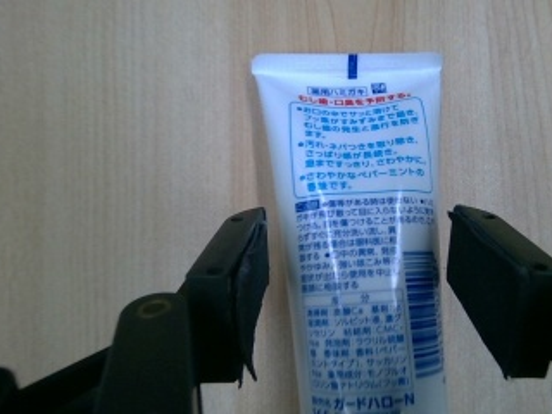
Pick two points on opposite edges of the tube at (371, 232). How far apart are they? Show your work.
Physical size: about 4.1 cm
Edges: (283, 234), (437, 232)
Size in the image = sqrt((437 - 283)^2 + (234 - 232)^2) = 154 px
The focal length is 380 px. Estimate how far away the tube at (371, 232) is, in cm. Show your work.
Distance from the camera = focal length * physical size / size in the image = 380 * 4.1 / 154 = 10.1 cm
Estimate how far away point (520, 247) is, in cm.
7.5
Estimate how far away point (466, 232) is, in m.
0.088
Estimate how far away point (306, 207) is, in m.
0.110
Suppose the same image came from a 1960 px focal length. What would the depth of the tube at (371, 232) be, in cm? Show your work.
Distance from the camera = focal length * physical size / size in the image = 1960 * 4.1 / 154 = 52.2 cm
